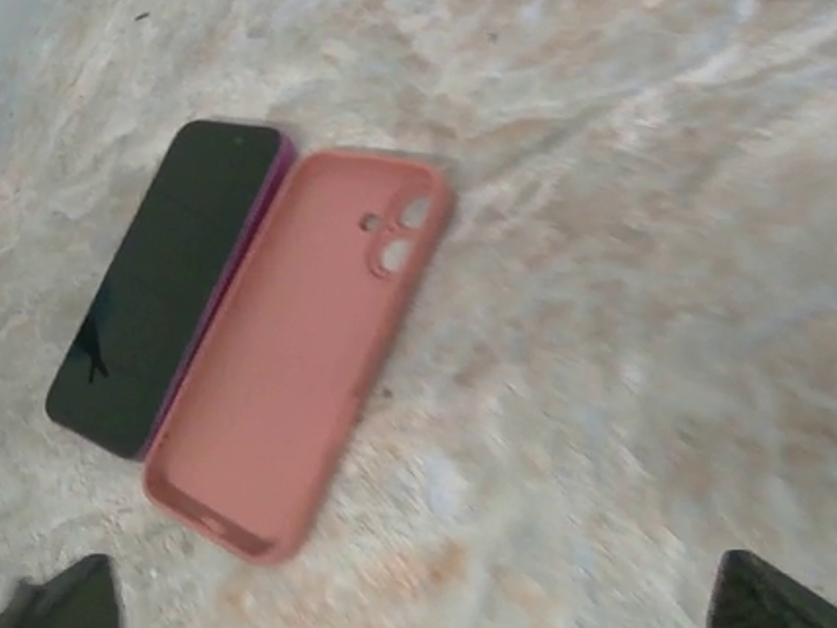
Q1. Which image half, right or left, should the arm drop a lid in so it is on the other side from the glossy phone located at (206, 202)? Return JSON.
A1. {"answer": "right"}

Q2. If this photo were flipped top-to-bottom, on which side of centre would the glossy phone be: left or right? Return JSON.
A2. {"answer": "left"}

